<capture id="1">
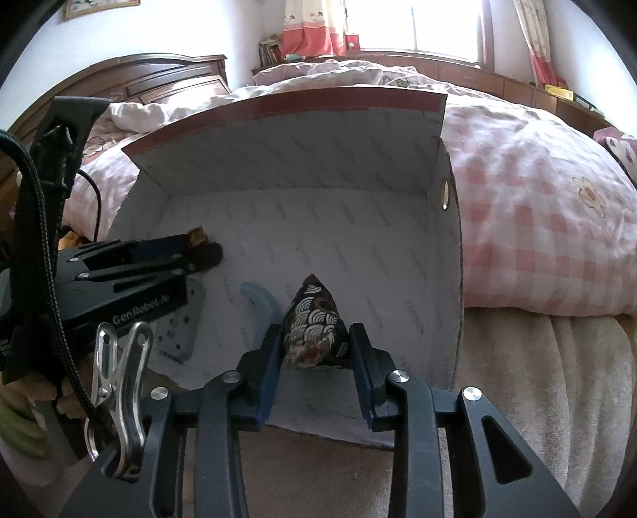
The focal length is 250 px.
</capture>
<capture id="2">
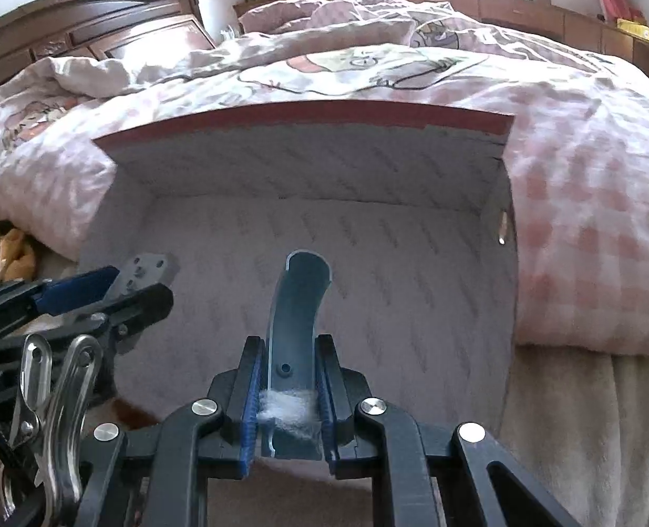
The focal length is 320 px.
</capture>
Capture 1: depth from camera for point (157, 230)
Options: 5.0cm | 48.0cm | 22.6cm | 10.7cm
22.6cm
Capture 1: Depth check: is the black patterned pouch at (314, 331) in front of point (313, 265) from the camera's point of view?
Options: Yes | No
Yes
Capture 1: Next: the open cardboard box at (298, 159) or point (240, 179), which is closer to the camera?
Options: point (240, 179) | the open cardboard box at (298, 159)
the open cardboard box at (298, 159)
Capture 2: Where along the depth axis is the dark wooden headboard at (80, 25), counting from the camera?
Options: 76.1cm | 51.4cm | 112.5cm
76.1cm
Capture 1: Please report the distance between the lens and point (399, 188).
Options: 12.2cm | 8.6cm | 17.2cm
17.2cm
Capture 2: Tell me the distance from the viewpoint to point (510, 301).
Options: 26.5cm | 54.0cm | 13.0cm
13.0cm
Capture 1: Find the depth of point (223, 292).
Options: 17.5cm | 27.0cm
17.5cm
